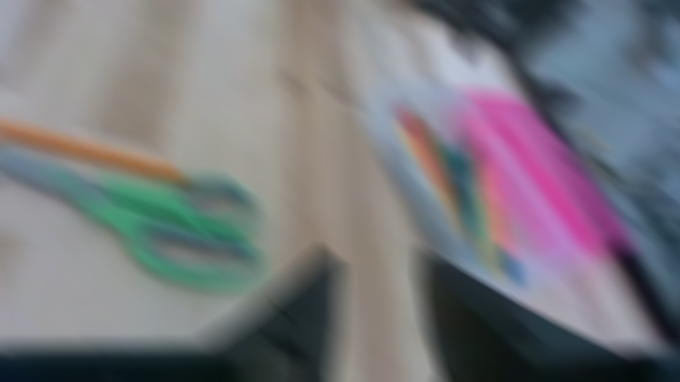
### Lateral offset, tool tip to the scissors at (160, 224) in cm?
11.8 to the left

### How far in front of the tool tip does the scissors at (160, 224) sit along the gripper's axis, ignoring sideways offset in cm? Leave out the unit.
10.8

